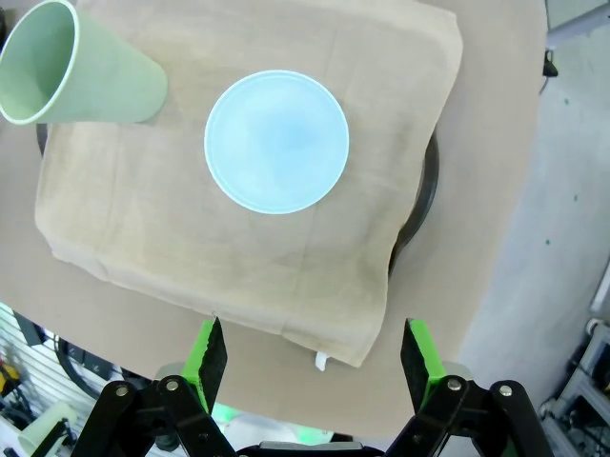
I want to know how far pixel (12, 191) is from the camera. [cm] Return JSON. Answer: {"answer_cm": 33.8}
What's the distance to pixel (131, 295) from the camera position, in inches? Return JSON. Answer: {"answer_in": 14.1}
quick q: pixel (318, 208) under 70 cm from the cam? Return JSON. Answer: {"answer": true}
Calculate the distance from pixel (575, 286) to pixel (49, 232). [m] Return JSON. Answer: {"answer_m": 1.800}
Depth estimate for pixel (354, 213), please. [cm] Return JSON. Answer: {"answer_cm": 31.6}
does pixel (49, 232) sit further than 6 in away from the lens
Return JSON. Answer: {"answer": true}
